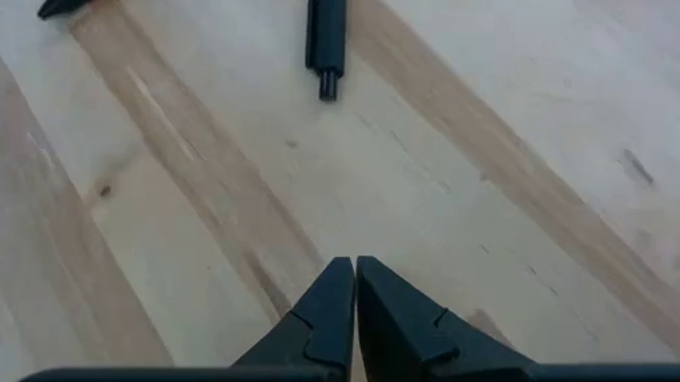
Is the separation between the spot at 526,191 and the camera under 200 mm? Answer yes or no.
yes
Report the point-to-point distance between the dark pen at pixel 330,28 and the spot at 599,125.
91 mm
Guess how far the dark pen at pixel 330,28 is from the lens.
150 mm
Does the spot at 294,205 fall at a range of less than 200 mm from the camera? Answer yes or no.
yes
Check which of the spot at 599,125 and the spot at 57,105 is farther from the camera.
the spot at 57,105
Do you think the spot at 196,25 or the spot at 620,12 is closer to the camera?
the spot at 620,12
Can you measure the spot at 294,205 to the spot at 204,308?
45 mm
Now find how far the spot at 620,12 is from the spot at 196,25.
149 mm
